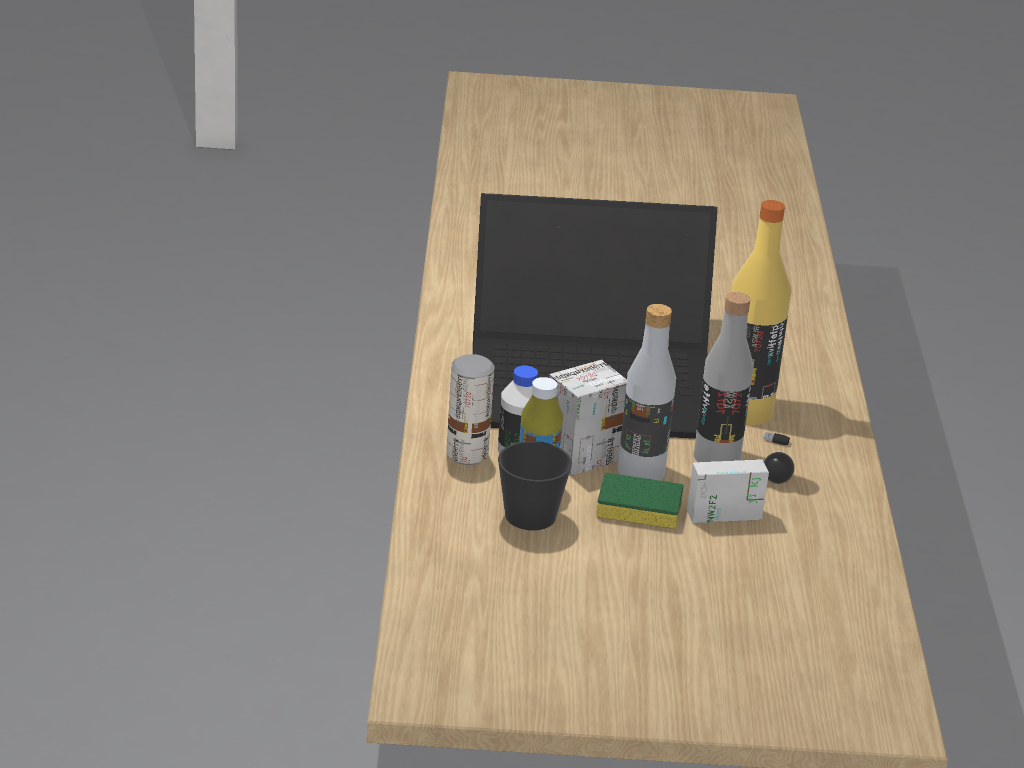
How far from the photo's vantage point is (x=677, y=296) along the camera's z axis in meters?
2.96

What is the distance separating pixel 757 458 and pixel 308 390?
1.50 m

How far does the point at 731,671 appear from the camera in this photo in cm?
238.1

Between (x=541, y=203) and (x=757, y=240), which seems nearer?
(x=757, y=240)

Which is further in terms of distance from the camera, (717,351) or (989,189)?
(989,189)

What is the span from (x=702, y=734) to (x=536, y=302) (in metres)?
0.84

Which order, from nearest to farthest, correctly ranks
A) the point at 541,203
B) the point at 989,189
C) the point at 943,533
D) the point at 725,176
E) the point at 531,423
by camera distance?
the point at 531,423 → the point at 541,203 → the point at 725,176 → the point at 943,533 → the point at 989,189

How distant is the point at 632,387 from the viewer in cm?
263.6

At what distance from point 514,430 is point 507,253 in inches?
13.38

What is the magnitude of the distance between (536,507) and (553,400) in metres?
0.14

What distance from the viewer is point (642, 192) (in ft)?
11.20

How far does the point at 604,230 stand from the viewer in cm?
294.1

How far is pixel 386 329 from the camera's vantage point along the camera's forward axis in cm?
430.4

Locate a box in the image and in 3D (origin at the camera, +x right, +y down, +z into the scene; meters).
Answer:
(727,491), at (0.260, 0.130, 2.610)

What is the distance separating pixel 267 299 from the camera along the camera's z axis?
437.8cm

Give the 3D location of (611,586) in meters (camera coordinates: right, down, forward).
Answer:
(0.115, 0.234, 2.504)

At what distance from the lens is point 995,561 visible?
3740 millimetres

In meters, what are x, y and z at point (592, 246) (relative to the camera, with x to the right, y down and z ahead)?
(0.109, -0.187, 2.944)

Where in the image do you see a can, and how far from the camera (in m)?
(470, 409), 2.659 m
